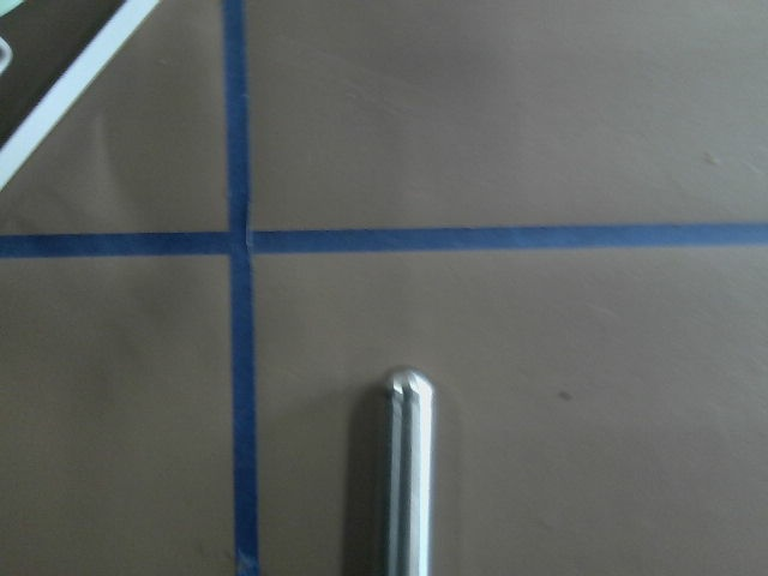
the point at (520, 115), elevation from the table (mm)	0
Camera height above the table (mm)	219
